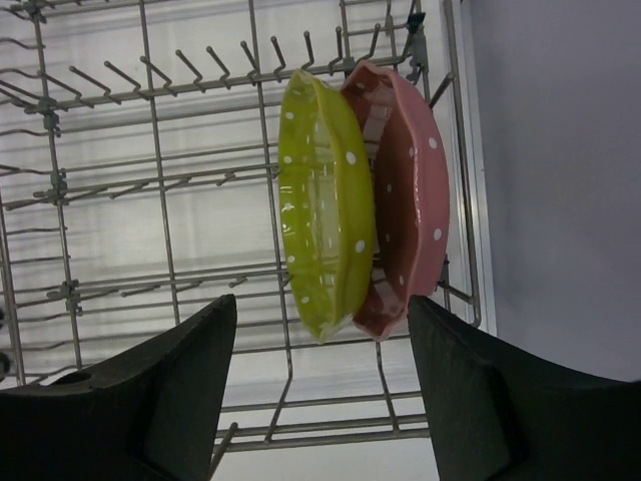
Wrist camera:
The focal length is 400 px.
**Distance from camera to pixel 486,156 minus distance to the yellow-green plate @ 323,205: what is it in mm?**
About 106 mm further away.

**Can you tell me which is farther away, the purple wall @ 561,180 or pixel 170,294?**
Pixel 170,294 sits farther back.

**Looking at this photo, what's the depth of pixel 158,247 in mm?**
417 mm, roughly.

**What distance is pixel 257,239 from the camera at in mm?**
I'd say 412 mm.

